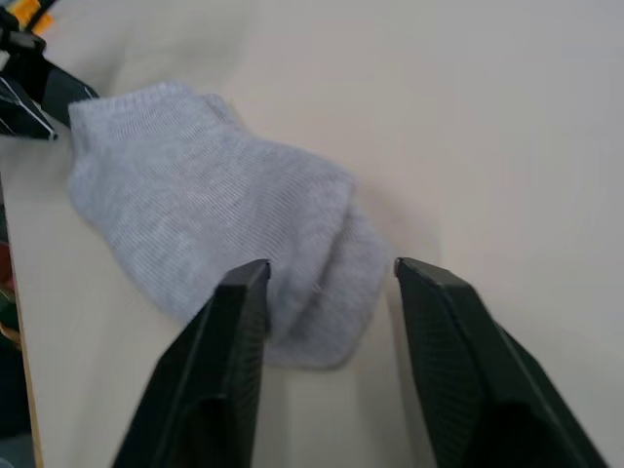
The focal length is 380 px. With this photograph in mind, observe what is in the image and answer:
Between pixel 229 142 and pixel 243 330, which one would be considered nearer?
pixel 243 330

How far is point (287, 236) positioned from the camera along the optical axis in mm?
106

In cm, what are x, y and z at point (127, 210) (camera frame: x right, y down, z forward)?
(-7.0, -0.7, 14.4)

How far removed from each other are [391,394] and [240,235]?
6.4 centimetres

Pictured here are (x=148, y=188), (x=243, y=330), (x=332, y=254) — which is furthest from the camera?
(x=148, y=188)

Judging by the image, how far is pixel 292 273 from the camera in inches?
3.75

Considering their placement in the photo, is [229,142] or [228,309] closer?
[228,309]

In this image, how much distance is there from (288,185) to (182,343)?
6.5 cm

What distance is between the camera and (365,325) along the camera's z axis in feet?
0.33

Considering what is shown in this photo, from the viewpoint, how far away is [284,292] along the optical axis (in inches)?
3.75

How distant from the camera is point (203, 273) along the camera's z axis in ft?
0.38

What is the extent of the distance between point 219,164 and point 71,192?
86 mm

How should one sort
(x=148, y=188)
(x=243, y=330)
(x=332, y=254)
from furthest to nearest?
1. (x=148, y=188)
2. (x=332, y=254)
3. (x=243, y=330)

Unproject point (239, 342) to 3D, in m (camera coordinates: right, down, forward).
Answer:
(-0.012, 0.019, 0.065)

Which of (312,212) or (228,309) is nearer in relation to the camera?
(228,309)

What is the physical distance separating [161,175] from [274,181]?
2.04 inches

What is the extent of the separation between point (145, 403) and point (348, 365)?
54 mm

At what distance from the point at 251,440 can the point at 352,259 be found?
48 millimetres

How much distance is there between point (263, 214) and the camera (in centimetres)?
12.1

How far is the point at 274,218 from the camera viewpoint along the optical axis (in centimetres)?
11.6

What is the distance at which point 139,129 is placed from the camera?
0.17 metres

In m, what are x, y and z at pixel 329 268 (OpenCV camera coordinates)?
(0.004, 0.010, 0.097)

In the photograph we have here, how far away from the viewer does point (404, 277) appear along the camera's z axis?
0.283ft
